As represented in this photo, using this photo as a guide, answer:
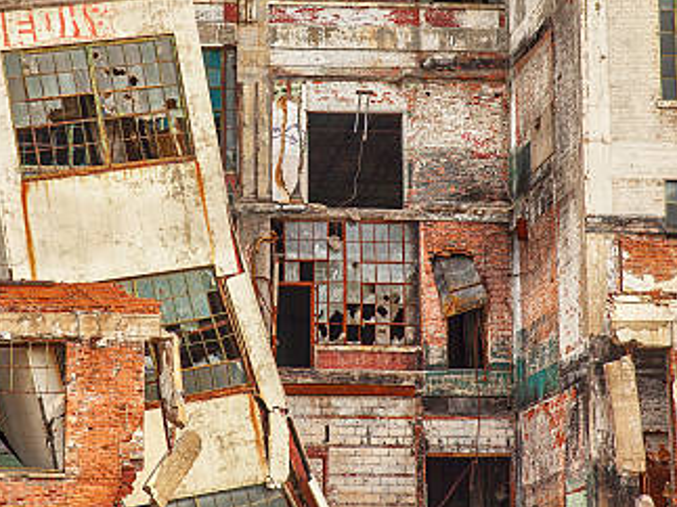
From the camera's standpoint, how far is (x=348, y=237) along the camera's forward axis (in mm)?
36513

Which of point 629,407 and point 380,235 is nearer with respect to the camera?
point 629,407

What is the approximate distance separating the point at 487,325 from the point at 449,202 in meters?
2.43

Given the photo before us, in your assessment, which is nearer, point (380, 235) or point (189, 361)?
point (189, 361)

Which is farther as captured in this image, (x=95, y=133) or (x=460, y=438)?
(x=460, y=438)

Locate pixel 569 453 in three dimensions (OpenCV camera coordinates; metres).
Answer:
(3.79, 3.29, 32.39)

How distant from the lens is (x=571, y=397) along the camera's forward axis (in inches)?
1276

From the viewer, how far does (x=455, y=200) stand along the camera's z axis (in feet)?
121

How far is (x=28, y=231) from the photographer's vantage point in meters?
28.6

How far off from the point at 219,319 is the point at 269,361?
990 mm

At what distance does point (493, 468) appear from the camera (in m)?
36.1

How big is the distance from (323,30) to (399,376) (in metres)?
6.75

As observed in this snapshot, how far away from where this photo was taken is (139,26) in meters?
29.3

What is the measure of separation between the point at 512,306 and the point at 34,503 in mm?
13031

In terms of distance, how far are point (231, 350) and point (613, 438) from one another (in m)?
6.15

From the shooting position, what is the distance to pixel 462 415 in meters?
35.9

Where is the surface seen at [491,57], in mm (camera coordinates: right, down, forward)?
(2908, -3726, 37128)

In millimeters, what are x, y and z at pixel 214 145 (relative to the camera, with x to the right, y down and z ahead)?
(-1868, -1630, 29412)

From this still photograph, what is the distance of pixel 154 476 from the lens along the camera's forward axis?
27337mm

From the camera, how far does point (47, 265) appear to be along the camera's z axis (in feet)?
93.9

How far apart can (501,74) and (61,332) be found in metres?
13.5
